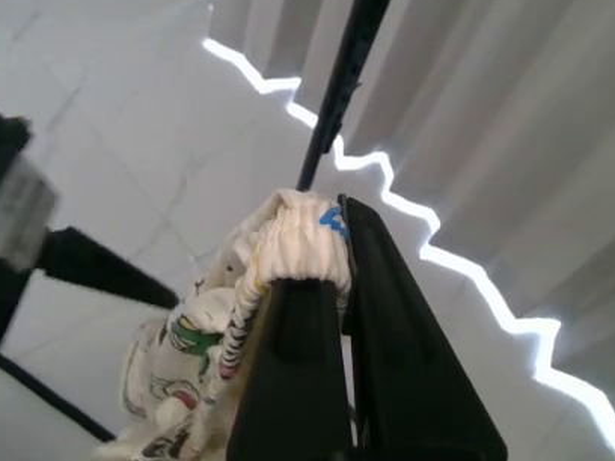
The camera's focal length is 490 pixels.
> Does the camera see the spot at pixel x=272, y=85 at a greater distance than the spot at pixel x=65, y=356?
Yes
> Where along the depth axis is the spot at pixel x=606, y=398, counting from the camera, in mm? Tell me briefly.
Estimated at 1137 millimeters.
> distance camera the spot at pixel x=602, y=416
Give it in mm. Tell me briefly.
Depth: 1127 millimeters.
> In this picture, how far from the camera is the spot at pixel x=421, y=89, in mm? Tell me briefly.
About 1192 millimeters.
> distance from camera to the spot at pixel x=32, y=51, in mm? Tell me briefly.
1381 millimeters.
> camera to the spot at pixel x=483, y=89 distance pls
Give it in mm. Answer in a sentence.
Its depth is about 1055 millimeters.
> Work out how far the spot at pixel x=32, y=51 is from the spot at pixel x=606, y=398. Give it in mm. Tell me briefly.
About 1761 millimeters.
